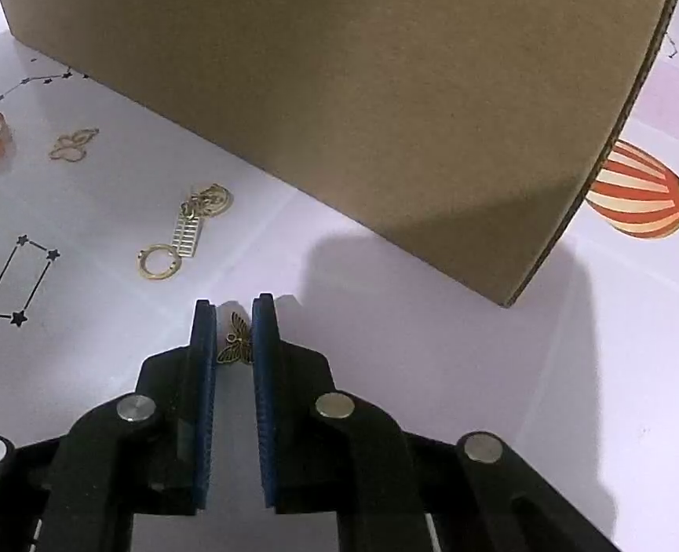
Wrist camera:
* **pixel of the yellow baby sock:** Not in this picture
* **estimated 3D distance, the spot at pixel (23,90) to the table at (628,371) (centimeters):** 28.1
